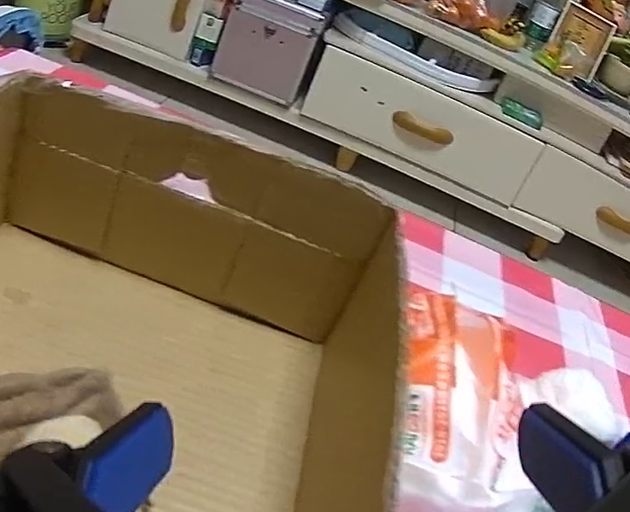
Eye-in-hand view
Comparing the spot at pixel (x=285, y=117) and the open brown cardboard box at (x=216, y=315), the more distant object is the spot at pixel (x=285, y=117).
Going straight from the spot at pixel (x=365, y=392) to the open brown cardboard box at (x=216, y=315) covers 14 cm.
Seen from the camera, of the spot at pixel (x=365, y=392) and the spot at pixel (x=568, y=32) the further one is the spot at pixel (x=568, y=32).
